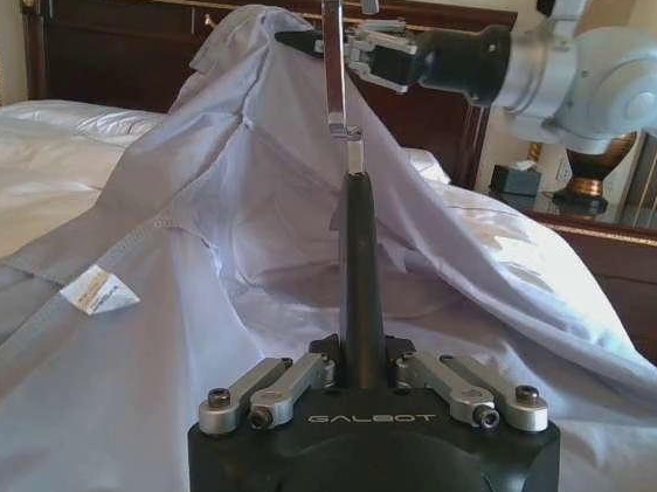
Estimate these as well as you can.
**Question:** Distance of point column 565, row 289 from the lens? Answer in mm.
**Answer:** 689mm

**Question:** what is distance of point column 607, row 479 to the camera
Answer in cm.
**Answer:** 34cm

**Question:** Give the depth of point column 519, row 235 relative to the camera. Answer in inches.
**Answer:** 31in

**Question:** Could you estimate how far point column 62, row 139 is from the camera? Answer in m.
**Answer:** 1.00m

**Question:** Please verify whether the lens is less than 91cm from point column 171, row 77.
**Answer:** nope

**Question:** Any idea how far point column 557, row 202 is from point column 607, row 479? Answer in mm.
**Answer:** 1292mm

